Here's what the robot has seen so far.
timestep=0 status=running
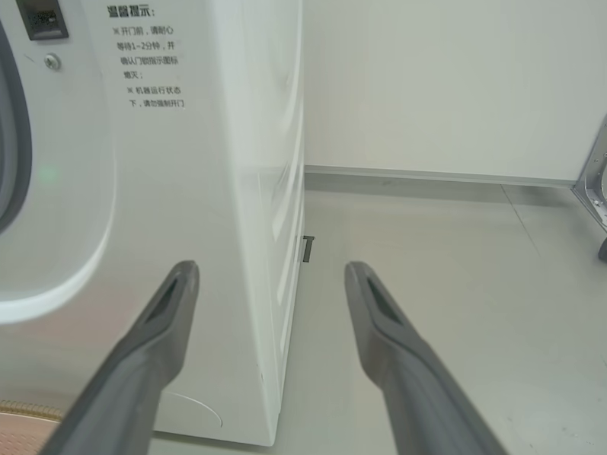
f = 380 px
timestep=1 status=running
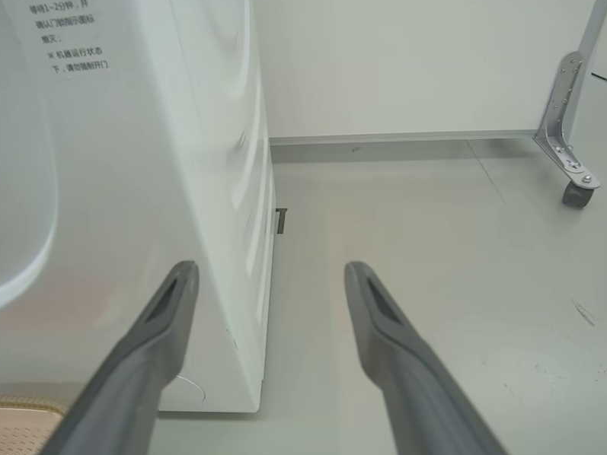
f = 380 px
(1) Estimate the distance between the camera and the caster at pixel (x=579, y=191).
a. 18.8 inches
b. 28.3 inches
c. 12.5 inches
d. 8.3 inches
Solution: b
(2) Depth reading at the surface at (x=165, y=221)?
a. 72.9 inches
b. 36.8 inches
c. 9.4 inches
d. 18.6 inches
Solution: c
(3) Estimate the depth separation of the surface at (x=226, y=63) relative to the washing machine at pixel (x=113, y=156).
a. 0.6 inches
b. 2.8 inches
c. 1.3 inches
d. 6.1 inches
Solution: d
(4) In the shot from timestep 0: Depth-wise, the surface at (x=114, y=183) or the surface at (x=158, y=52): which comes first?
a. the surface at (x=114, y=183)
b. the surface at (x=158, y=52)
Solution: b
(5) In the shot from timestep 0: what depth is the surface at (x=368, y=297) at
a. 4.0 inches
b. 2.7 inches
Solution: a
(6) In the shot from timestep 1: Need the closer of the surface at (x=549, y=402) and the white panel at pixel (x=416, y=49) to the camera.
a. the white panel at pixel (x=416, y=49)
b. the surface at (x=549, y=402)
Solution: b
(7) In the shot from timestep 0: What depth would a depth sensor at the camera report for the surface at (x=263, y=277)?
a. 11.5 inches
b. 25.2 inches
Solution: a
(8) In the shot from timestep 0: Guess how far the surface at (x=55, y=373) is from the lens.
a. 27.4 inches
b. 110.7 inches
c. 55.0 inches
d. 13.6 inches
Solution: d
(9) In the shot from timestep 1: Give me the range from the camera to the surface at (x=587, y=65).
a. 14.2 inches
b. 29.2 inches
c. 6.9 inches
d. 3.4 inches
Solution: b
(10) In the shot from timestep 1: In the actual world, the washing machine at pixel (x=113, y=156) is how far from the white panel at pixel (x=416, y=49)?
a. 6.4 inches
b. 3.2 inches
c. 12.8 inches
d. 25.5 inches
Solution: d
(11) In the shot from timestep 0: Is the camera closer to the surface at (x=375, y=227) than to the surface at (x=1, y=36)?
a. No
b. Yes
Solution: a
